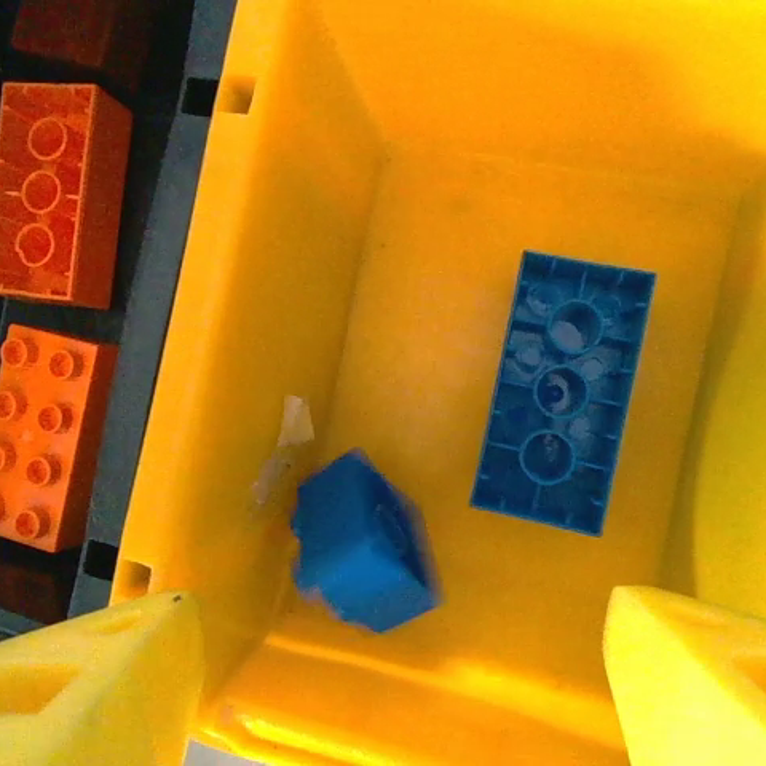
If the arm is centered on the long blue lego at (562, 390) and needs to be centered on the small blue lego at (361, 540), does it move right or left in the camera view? left
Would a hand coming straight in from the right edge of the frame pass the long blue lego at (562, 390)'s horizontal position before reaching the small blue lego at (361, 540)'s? yes
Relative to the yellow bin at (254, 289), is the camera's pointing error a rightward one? yes
